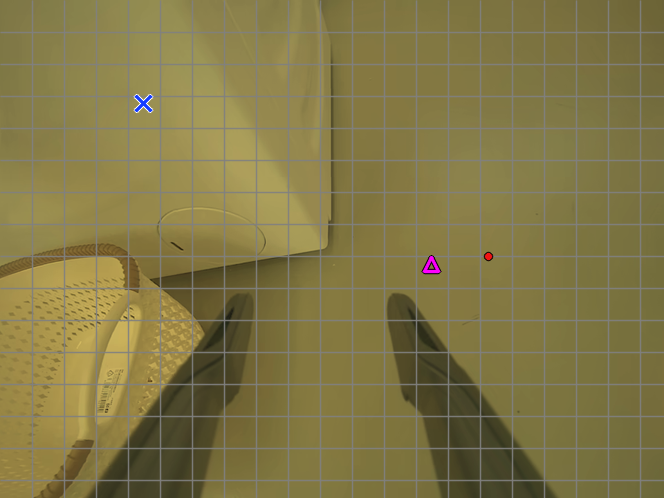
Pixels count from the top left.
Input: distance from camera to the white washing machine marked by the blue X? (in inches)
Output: approx. 7.5 in
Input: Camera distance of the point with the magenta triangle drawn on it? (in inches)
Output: approx. 12.5 in
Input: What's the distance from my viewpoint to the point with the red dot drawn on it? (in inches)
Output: approx. 12.1 in
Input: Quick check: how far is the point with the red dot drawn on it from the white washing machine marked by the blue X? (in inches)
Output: approx. 11.4 in
